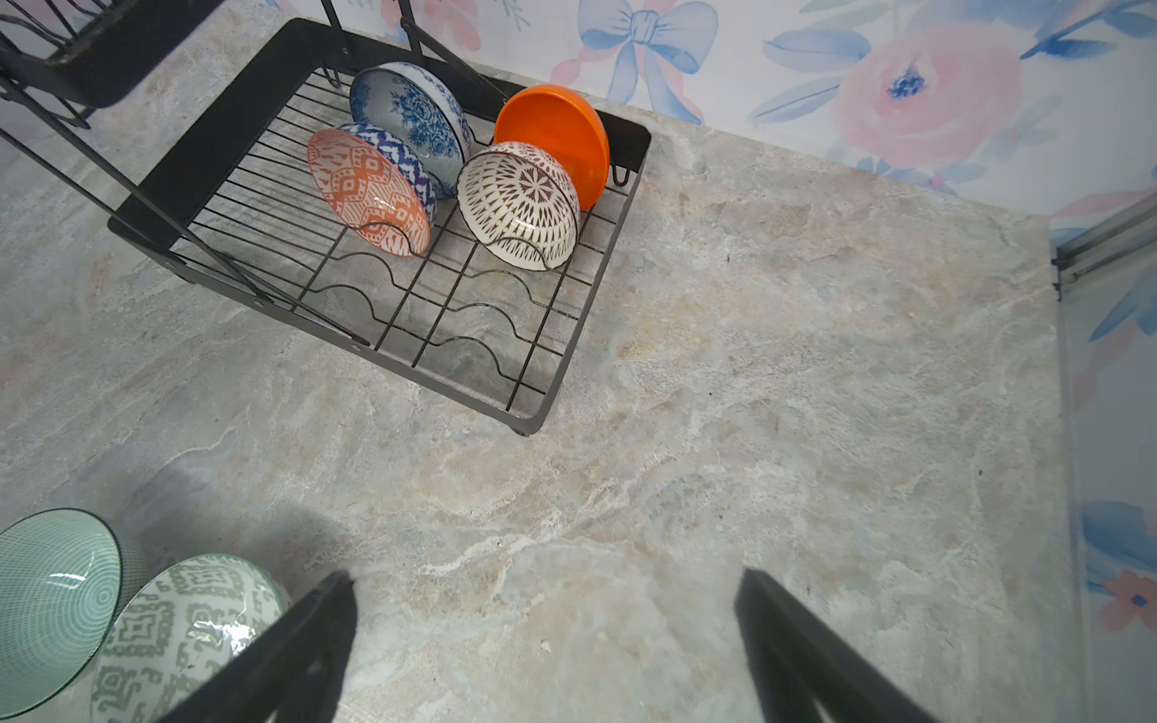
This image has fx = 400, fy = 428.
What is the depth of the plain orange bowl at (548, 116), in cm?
33.1
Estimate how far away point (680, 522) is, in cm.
33.0
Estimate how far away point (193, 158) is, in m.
0.388
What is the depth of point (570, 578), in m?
0.318
